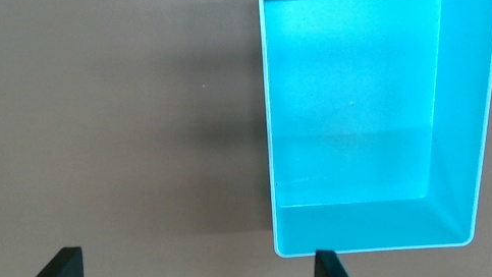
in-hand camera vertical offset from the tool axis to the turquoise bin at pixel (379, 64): up 8.6 centimeters
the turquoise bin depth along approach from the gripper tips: 35.6 centimeters
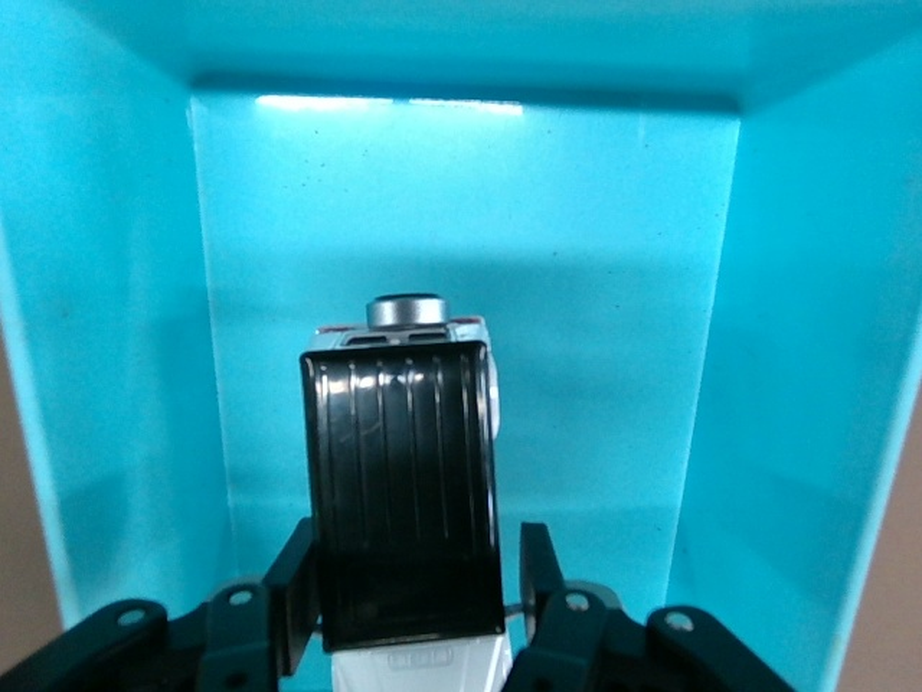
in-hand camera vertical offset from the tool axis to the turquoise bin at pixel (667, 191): up 11.7 centimeters
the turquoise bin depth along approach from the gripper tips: 8.1 centimeters
